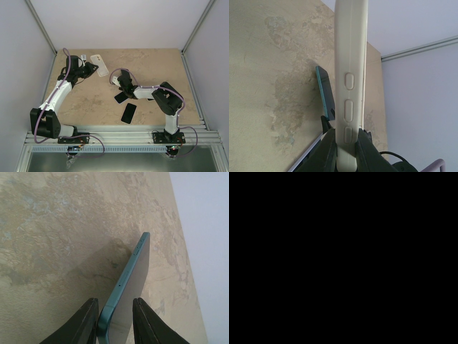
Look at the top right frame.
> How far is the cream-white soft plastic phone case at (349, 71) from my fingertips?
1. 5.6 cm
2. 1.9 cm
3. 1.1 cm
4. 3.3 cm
1.
